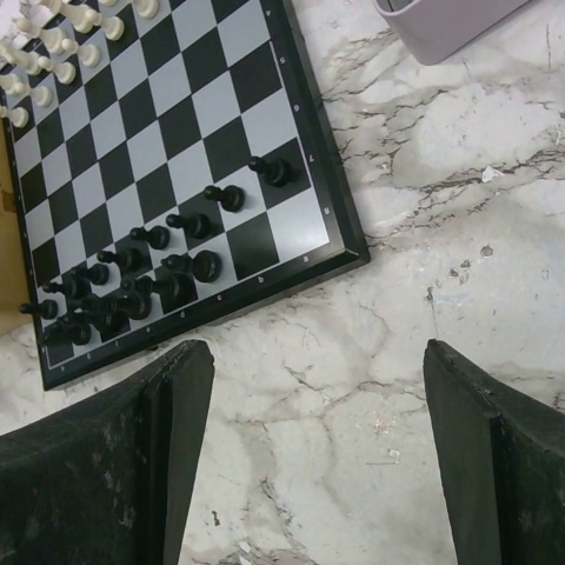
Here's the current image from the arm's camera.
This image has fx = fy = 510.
Operator: In the approach direction, what's the distance between the fingertips and the board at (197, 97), in inches?
Robot: 8.5 inches
Operator: How much lateral travel brings the tool tip in line with the board, in inches?
Robot: Left 3.2 inches
